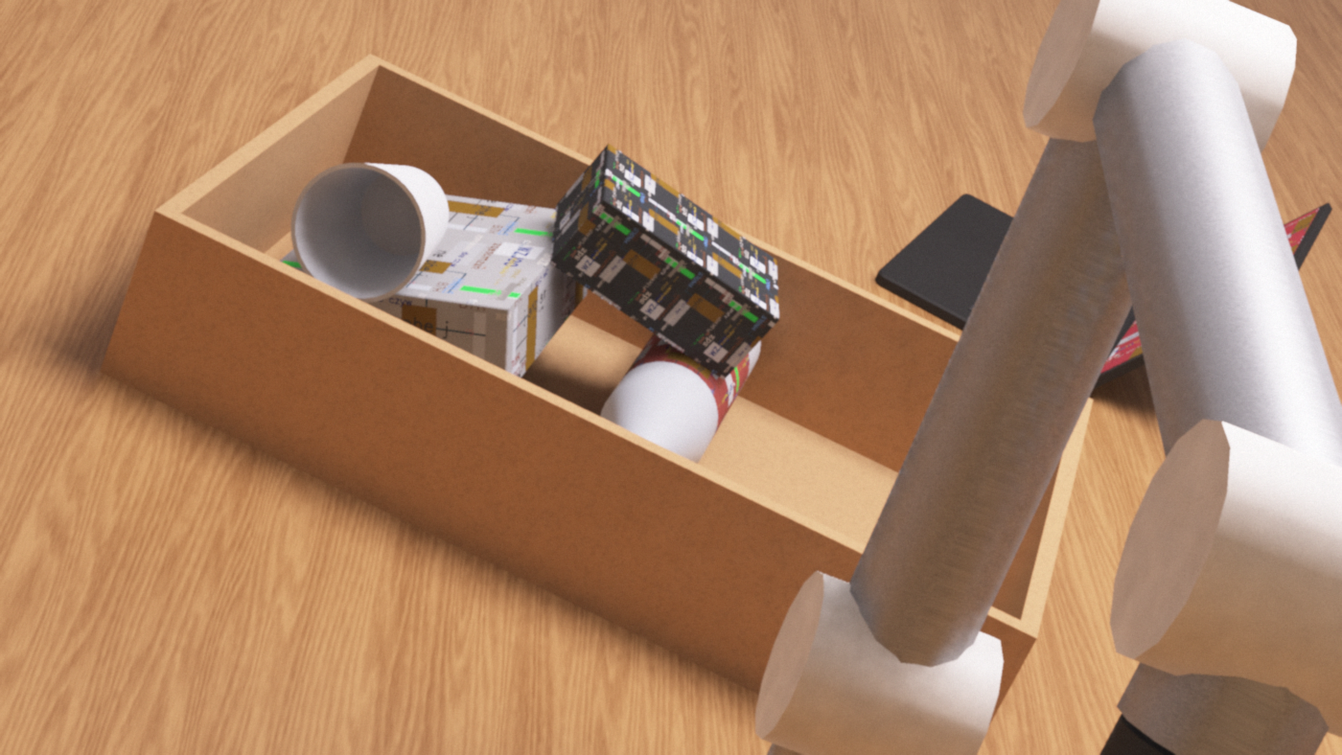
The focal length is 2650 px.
What's the spatial distance between the cup seen at [368, 227] and the box seen at [665, 263]? Use a full sentence.

distance from the cup seen at [368, 227] to the box seen at [665, 263] is roughly 0.20 meters

Tell me how far into the scene the cup seen at [368, 227] sits, measured from the camera. Use a full sentence.

The z-distance from the camera to the cup seen at [368, 227] is 1.79 meters.

From the camera's point of view, is the surface at [46, 450] more than 3 meters away? Yes or no?

no

